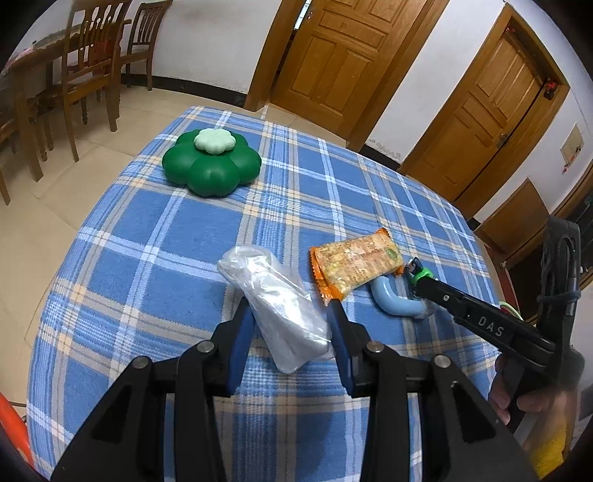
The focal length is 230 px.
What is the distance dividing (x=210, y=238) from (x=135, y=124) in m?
1.54

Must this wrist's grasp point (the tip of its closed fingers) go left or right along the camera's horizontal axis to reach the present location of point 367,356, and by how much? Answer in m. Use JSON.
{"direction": "right", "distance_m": 0.026}

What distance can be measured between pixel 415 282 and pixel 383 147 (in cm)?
167.3

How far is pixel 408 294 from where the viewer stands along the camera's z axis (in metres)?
0.20

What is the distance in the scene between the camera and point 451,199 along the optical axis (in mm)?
1939

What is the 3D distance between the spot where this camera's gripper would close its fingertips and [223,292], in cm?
4.8

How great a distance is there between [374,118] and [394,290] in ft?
5.29

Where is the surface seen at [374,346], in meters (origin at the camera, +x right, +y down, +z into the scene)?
(0.029, 0.037, 0.073)

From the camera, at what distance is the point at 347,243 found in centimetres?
18.3

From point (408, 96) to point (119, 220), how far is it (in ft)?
5.69

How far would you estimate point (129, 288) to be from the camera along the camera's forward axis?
4.66 inches

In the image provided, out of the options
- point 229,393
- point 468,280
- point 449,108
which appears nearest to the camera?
point 229,393

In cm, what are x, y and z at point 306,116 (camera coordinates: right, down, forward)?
(11.1, -111.1, 174.3)

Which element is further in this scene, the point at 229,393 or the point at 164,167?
the point at 164,167

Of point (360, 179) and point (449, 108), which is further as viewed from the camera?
point (449, 108)

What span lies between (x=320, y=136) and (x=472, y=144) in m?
1.44

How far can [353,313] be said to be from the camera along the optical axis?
0.548 ft

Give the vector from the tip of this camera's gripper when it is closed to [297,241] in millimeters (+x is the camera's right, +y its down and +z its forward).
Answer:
(3, -37, 60)

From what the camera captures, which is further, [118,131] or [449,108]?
[449,108]

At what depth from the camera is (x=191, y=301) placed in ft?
0.43

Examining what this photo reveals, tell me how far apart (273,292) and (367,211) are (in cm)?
18.6

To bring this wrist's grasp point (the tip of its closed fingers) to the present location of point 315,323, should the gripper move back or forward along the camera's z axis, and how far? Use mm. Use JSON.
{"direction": "back", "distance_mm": 26}

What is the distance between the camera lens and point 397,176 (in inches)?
13.94

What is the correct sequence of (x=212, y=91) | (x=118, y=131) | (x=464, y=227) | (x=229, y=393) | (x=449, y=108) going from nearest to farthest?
(x=229, y=393) < (x=464, y=227) < (x=118, y=131) < (x=449, y=108) < (x=212, y=91)

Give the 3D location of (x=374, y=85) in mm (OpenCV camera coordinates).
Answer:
(615, -1220, 1345)

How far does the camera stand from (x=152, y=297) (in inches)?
4.82

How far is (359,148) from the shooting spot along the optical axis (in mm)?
1605
